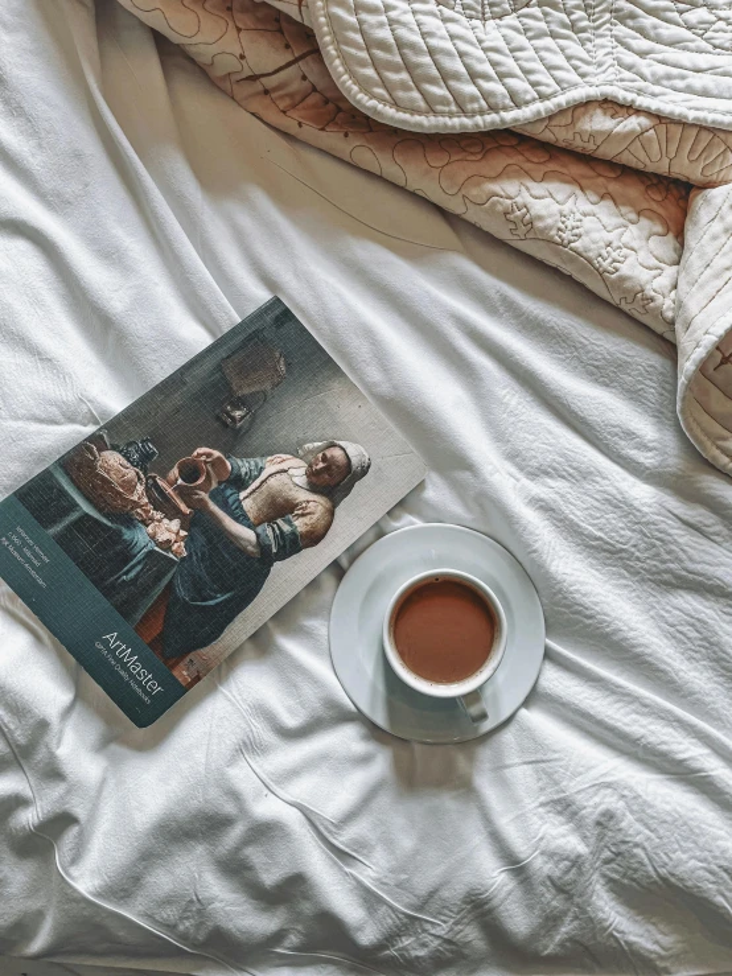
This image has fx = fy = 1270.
Q1. Looking at this photo, what's the depth of the spot at pixel (727, 756)?
A1. about 29.9 inches

Q2. please estimate depth for the coffee cup @ (445, 637)
A2. about 30.9 inches

Q3. I'm wondering how far the coffee cup @ (445, 637) is from the white ceramic cup @ (452, 687).
A3. about 1.3 inches

Q4. I want to know how far the white saucer @ (367, 631) is from the camera.
A4. about 31.1 inches

Q5. Work out how far the white ceramic cup @ (452, 687) is from the camera's viewpoint.
A5. about 30.3 inches

Q6. i need the depth for the spot at pixel (432, 86)
A6. about 31.0 inches

Q7. Q: distance between the white saucer @ (367, 631) and the spot at pixel (703, 819)?
A7. about 9.0 inches

Q8. Tell me how far into the scene the spot at pixel (221, 647) sits, measured from the camera.
A8. about 30.7 inches

